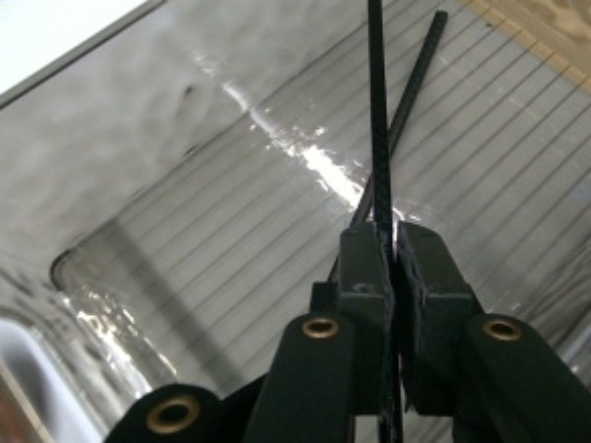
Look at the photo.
Input: What is the depth value of pixel [567, 249] in cm? No need to be exact.
Output: 17
Input: How far off is pixel [73, 138] from whoever took this picture in cm? No need to be exact.
Output: 16
Input: Work out how far pixel [488, 415] is from the camera's viewpoint. (in cm) No need to be exact.
Output: 6
